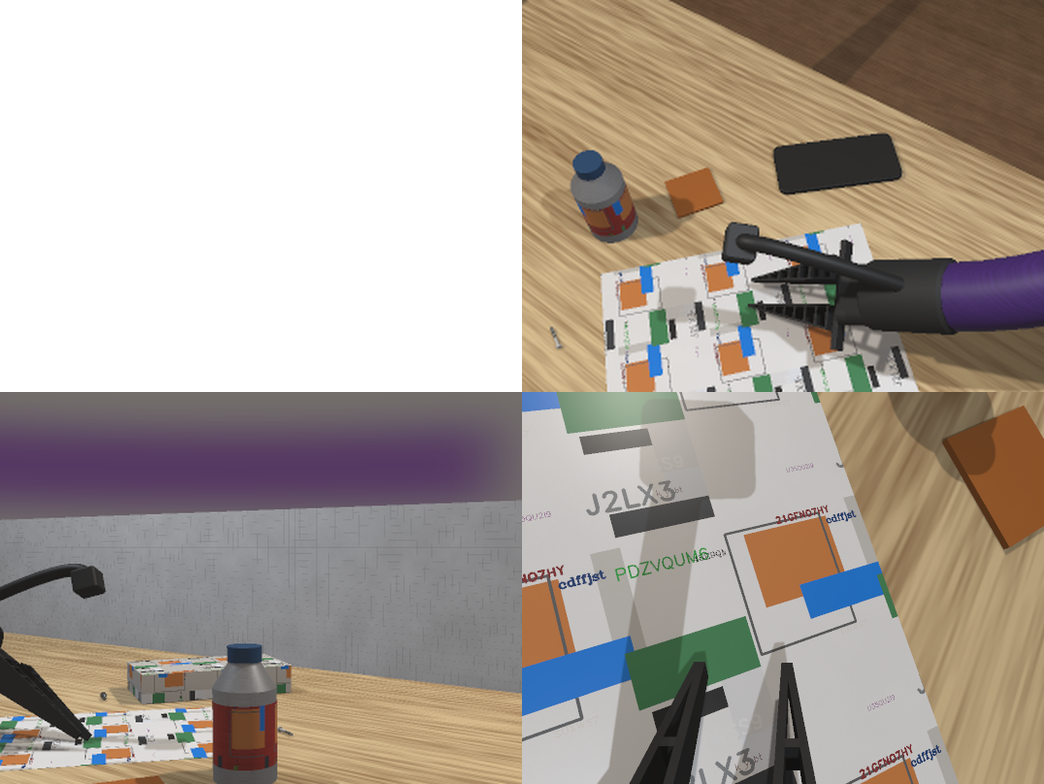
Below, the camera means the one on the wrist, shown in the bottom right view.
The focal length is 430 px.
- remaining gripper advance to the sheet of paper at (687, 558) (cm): 3
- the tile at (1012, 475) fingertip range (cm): 15
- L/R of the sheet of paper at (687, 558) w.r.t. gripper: left
